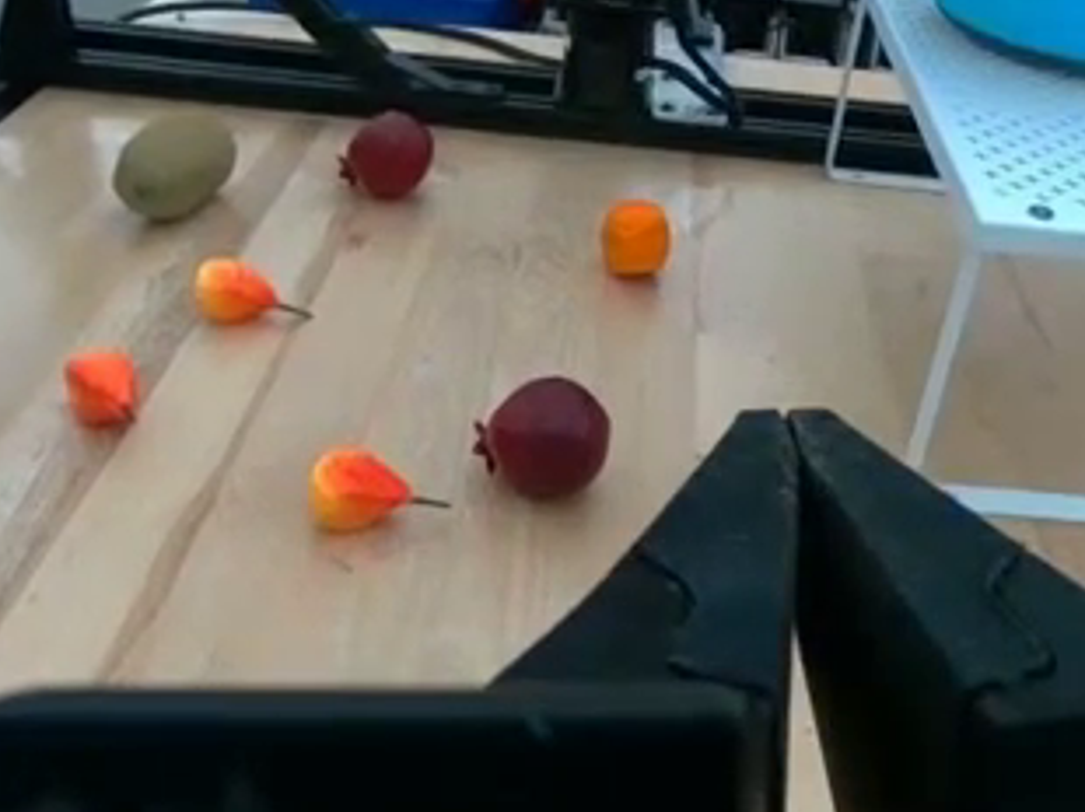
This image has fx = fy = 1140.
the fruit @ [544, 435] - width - 5 cm
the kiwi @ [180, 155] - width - 7 cm
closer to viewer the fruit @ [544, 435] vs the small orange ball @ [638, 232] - the fruit
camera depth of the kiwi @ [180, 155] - 59 cm
